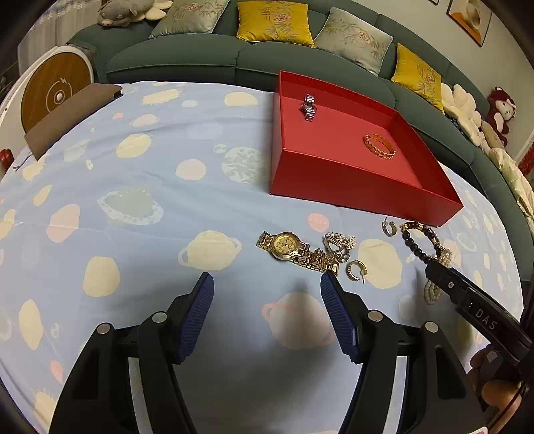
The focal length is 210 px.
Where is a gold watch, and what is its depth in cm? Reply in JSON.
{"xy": [284, 246], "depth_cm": 14.8}
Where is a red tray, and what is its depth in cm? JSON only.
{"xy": [321, 160], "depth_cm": 14.2}
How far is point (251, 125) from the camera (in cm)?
23.7
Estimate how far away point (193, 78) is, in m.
0.671
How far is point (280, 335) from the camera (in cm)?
12.0
